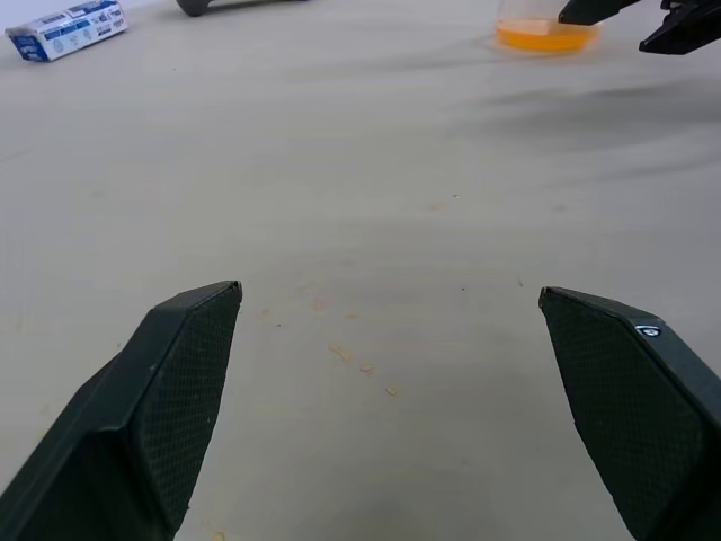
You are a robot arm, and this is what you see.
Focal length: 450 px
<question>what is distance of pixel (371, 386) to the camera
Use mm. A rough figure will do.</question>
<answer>~136 mm.</answer>
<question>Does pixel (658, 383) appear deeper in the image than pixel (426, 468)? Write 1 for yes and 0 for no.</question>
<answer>0</answer>
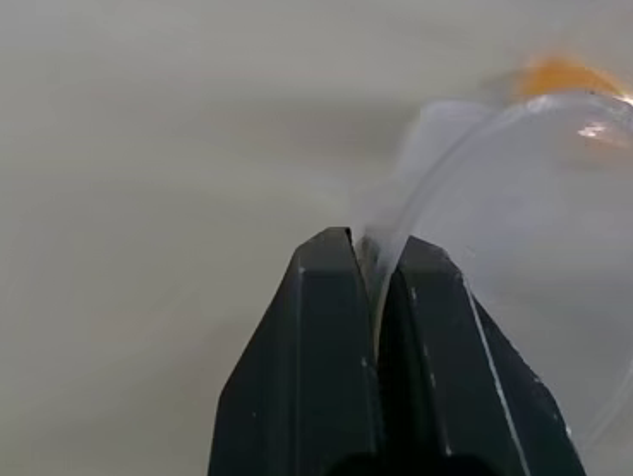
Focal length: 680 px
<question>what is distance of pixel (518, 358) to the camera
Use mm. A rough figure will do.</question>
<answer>~68 mm.</answer>
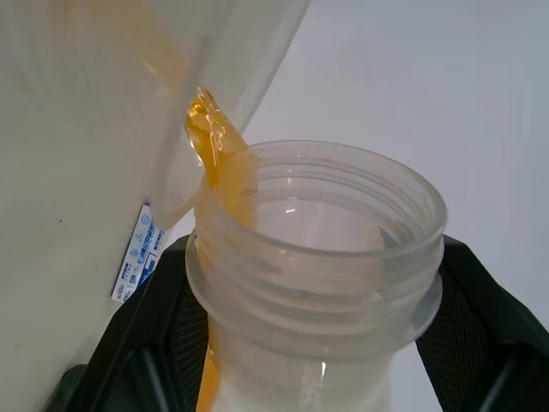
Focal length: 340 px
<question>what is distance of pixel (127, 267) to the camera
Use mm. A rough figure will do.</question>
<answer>~541 mm.</answer>
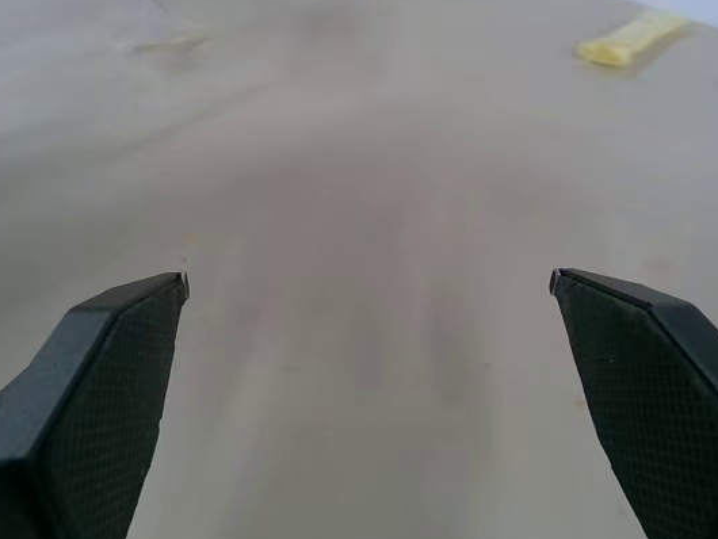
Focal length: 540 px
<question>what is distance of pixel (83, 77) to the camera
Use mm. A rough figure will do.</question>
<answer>~412 mm.</answer>
